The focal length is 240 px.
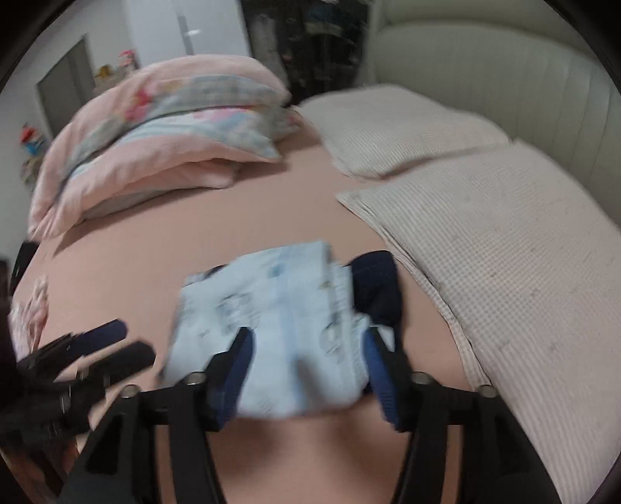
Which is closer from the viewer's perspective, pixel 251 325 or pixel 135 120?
pixel 251 325

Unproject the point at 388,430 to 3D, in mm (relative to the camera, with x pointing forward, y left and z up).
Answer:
(152, -62, -132)

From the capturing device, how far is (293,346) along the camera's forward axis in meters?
0.17

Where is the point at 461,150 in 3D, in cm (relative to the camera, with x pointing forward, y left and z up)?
(32.8, -26.6, 20.7)

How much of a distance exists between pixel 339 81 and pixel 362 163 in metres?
1.64

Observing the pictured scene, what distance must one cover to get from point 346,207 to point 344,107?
0.45m

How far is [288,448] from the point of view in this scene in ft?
0.50

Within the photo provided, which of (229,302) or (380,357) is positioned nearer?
(380,357)

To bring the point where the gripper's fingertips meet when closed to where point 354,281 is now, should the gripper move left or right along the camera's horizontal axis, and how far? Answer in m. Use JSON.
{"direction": "right", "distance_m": 0.033}

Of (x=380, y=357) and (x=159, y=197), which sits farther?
(x=159, y=197)

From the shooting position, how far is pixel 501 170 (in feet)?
0.87

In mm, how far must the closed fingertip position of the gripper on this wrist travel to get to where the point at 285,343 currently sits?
49

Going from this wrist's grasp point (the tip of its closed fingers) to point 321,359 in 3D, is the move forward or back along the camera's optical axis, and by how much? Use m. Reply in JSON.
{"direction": "forward", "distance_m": 0.032}

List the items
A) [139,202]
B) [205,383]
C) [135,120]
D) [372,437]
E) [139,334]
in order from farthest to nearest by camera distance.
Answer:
1. [139,202]
2. [135,120]
3. [139,334]
4. [372,437]
5. [205,383]

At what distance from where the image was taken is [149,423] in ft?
0.17

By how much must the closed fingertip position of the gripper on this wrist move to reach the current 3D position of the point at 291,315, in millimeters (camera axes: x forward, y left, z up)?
(49, 17, -1)

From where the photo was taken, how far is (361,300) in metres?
0.18

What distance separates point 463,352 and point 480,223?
154 mm

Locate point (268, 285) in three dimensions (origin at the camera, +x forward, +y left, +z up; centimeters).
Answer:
(19.2, 3.5, -1.6)

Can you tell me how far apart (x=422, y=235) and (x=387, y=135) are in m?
0.26

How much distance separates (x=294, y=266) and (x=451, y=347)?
0.16 m

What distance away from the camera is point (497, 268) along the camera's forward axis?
19.4 centimetres

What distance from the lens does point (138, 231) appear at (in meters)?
0.41

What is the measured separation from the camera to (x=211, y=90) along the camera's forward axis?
346 mm

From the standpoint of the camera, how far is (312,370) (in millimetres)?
158

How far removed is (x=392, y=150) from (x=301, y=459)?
1.472 ft

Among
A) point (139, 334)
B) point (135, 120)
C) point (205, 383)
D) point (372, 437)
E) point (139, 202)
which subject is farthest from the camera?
point (139, 202)
